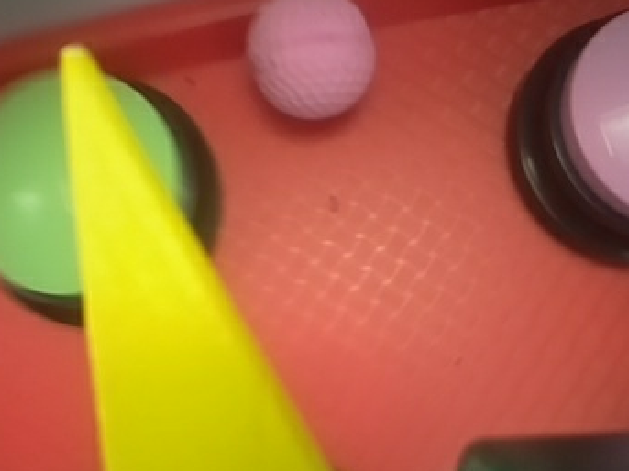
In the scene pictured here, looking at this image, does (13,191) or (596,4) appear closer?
(13,191)

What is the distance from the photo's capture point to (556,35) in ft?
0.737

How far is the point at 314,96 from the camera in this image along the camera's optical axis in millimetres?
192

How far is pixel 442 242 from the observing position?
21.1cm

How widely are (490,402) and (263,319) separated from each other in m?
0.083

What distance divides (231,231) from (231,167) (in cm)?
2.3

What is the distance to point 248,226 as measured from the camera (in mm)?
214

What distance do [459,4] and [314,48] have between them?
7.0 cm

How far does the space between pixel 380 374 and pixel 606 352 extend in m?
0.078

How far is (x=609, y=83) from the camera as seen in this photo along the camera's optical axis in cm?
18.6

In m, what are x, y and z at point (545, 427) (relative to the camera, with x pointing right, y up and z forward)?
(0.079, -0.065, 0.201)

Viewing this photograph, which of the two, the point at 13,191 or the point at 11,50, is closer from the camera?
the point at 13,191

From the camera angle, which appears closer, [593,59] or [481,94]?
[593,59]

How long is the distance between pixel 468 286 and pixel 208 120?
0.109 metres

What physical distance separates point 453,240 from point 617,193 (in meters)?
0.053

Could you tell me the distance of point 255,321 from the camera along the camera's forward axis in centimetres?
20.8

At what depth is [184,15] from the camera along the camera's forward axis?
0.211 metres

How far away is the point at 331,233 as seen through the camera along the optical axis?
0.697ft

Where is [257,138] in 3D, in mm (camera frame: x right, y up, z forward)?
(-20, 34, 219)

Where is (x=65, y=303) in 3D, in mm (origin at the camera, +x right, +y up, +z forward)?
(-80, -21, 190)

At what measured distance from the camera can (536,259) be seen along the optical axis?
210 millimetres
